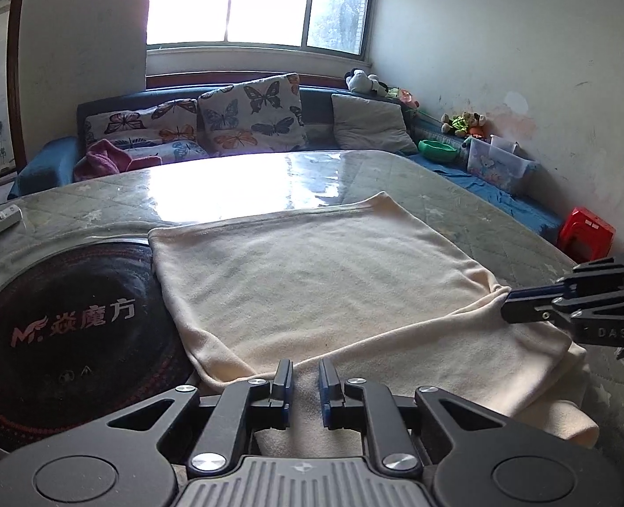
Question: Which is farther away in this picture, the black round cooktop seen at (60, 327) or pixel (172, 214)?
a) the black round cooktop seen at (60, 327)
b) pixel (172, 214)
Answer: b

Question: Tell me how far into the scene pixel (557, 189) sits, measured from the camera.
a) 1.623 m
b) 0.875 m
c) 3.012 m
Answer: a

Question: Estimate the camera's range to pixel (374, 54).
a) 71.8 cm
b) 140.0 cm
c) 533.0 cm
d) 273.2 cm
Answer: d

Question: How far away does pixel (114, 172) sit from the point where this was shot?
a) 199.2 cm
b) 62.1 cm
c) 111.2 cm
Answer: c

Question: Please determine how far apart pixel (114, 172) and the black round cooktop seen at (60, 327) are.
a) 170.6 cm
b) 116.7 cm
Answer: b

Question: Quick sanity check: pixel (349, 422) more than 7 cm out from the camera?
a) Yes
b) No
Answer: a

